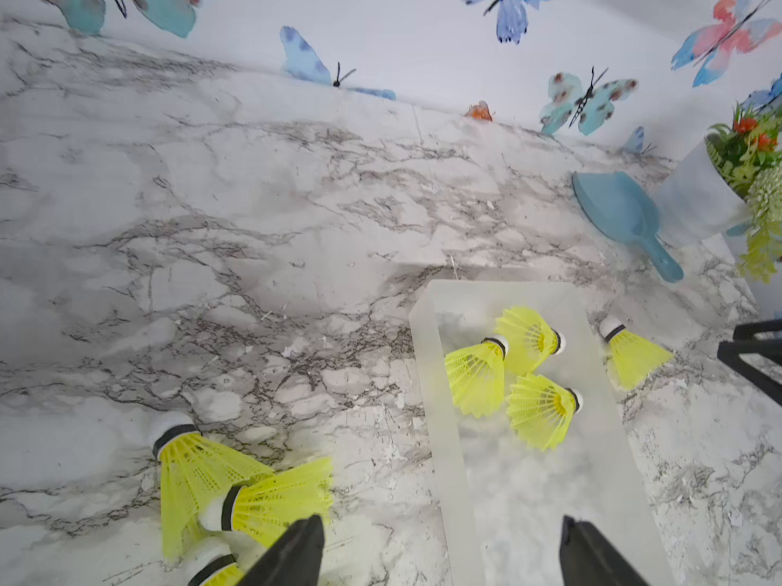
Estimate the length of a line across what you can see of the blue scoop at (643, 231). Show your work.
True span ≈ 19.3 cm
Opposite edges: (585, 173), (683, 271)
Span in the image = sqrt((683 - 585)^2 + (271 - 173)^2) = 139 px
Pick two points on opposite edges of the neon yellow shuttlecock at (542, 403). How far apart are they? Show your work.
True span ≈ 5.8 cm
Opposite edges: (525, 441), (553, 382)
Span in the image = sqrt((553 - 525)^2 + (441 - 382)^2) = 65 px
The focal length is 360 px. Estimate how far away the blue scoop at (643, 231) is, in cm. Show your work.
Depth = focal length * true span / span in the image = 360 * 19.3 / 139 = 50.0 cm
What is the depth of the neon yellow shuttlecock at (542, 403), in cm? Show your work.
Depth = focal length * true span / span in the image = 360 * 5.8 / 65 = 32.1 cm
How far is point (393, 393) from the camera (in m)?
0.319
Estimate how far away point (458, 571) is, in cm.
27.3
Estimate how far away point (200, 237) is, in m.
0.303
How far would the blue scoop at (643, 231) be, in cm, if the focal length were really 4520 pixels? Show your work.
Depth = focal length * true span / span in the image = 4520 * 19.3 / 139 = 627.6 cm
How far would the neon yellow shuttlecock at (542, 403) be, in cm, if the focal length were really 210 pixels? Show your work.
Depth = focal length * true span / span in the image = 210 * 5.8 / 65 = 18.7 cm
